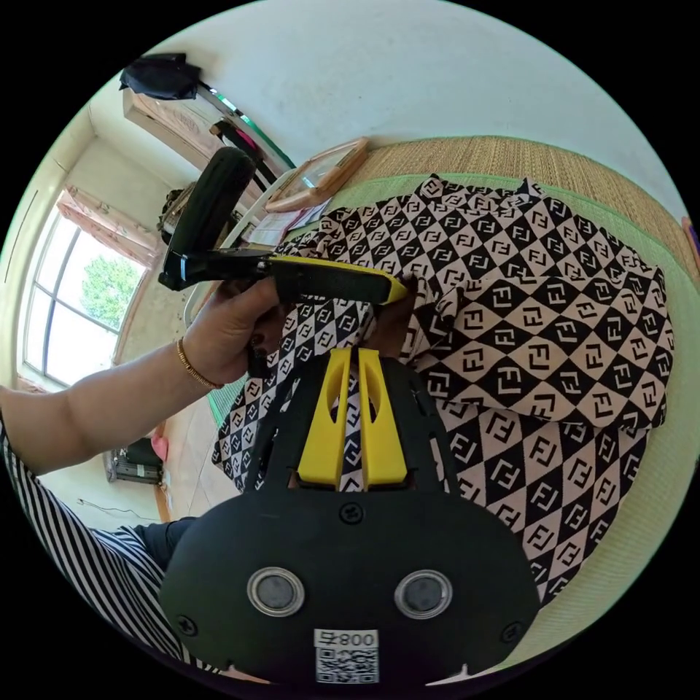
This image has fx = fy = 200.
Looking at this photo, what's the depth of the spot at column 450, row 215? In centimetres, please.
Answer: The spot at column 450, row 215 sits 22.8 cm from the camera.
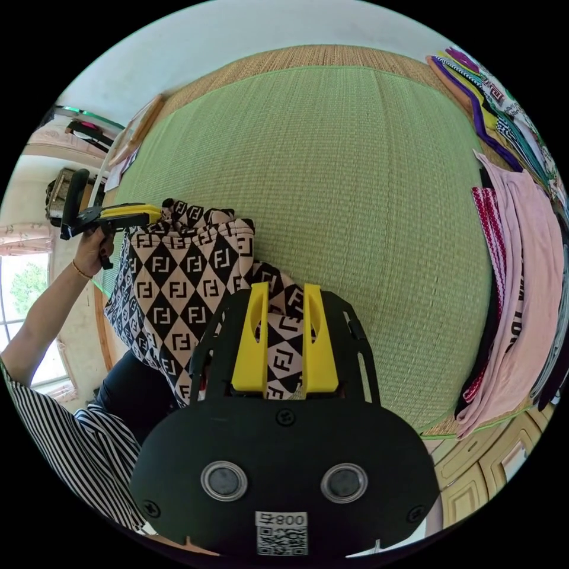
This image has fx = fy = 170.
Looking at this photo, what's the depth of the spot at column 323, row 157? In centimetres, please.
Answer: The spot at column 323, row 157 sits 16.5 cm from the camera.
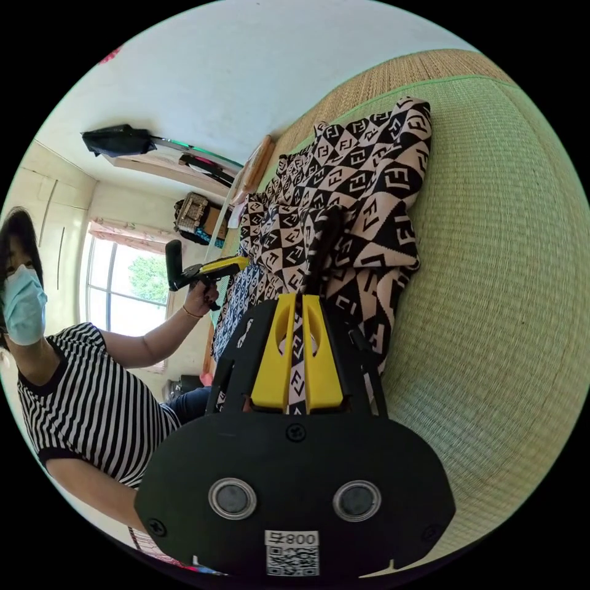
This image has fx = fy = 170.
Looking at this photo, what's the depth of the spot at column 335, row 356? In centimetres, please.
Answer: The spot at column 335, row 356 sits 7.6 cm from the camera.
